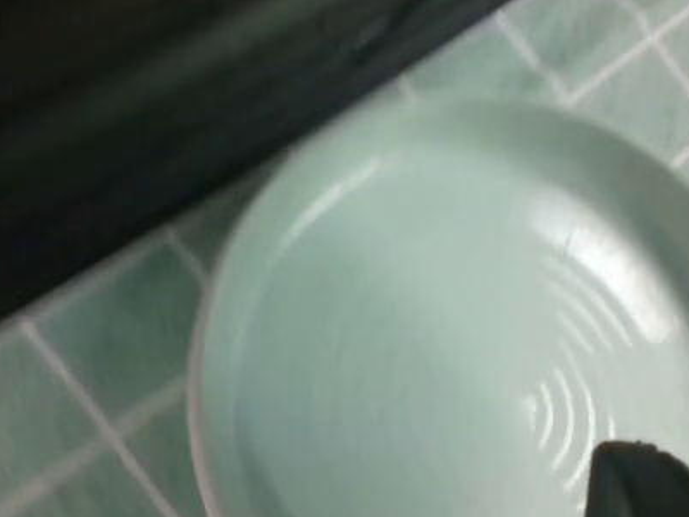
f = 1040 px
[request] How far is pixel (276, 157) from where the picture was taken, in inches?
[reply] 12.5in
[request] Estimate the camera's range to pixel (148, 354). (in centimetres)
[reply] 28.2cm
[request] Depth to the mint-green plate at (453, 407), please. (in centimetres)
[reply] 29.9cm
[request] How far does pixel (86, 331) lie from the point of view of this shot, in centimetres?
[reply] 27.8cm
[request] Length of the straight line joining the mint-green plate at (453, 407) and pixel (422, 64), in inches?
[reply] 4.5in
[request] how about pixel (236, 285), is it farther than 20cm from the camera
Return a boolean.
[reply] True
